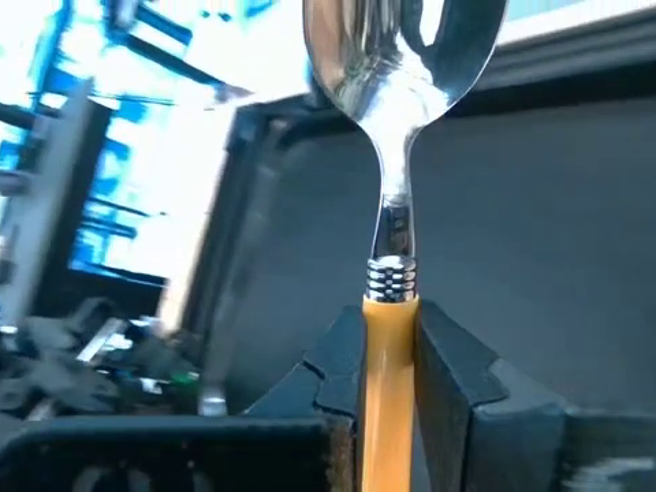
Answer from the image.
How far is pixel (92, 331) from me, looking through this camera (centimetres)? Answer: Looks like 36.0 cm.
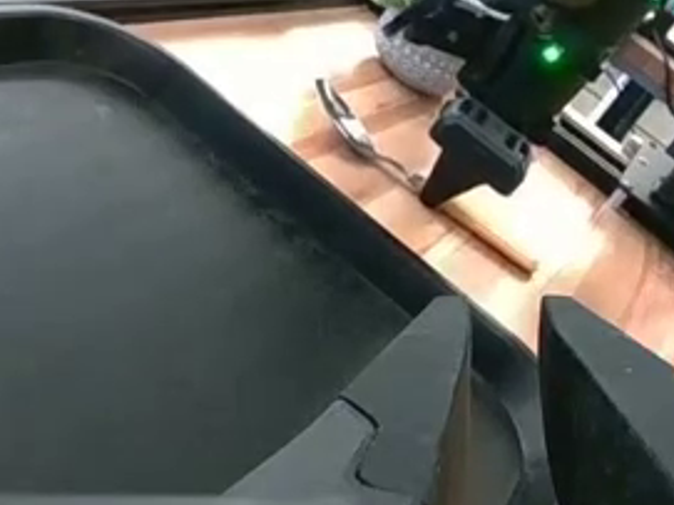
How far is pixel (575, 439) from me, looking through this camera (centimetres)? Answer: Looks like 8.6 cm.
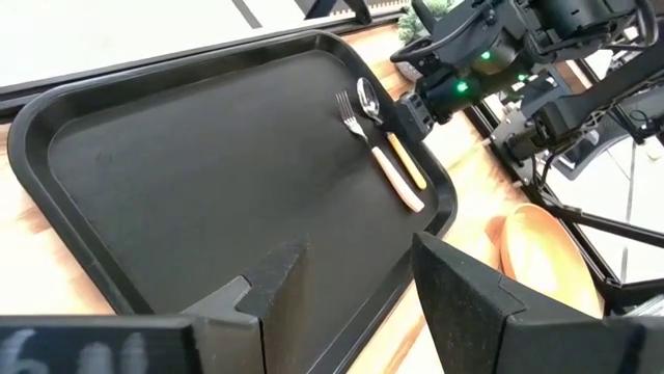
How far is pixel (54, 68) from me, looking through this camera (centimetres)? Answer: Looks like 29.8 cm.
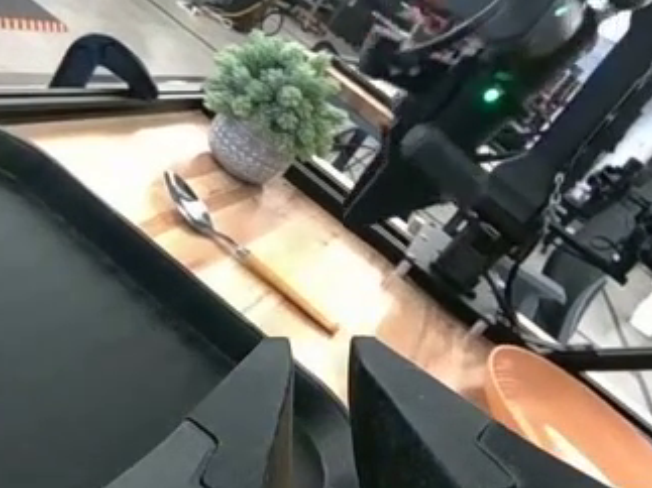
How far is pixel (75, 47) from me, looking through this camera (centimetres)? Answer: Looks like 64.5 cm.
